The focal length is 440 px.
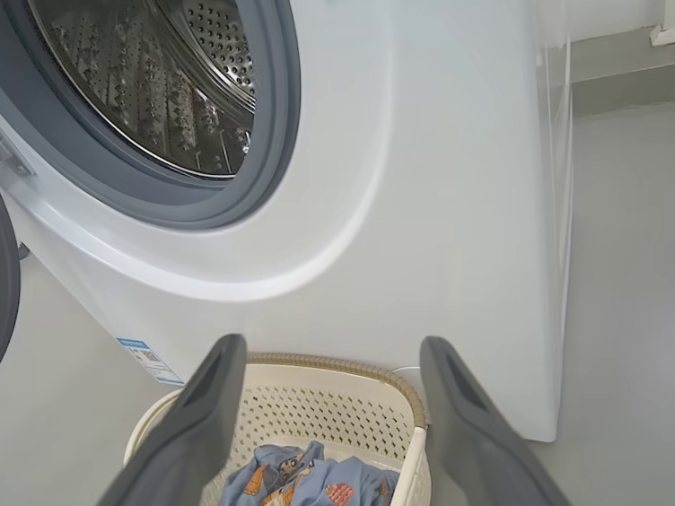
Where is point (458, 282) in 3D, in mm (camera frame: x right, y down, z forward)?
(89, 23, 333)

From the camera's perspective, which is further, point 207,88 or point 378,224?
point 207,88

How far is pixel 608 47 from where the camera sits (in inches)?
40.37

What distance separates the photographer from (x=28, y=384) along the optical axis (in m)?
0.892

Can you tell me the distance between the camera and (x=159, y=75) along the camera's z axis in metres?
0.686

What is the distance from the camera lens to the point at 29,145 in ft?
1.484

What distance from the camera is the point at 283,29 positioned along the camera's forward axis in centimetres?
28.6

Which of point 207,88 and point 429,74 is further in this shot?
point 207,88

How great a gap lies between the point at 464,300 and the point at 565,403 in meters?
0.246

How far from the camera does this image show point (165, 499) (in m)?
0.062

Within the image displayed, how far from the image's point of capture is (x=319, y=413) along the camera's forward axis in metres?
0.507

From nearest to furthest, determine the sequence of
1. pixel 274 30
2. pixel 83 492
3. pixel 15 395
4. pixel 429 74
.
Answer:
pixel 429 74 → pixel 274 30 → pixel 83 492 → pixel 15 395

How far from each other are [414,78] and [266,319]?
28.6 cm

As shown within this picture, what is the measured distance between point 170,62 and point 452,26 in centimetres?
58.7

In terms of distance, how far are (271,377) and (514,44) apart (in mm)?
404

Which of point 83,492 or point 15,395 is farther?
point 15,395

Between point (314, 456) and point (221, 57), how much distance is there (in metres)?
0.602

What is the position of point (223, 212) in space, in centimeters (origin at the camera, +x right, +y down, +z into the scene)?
(-10.4, -3.6, 40.6)

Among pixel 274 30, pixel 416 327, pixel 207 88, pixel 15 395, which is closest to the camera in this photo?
pixel 274 30

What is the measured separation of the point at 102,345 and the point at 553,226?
3.015 feet

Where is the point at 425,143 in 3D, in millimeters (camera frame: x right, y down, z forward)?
(52, -64, 276)

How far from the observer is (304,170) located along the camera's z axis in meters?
0.348

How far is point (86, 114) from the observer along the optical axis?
1.613 feet
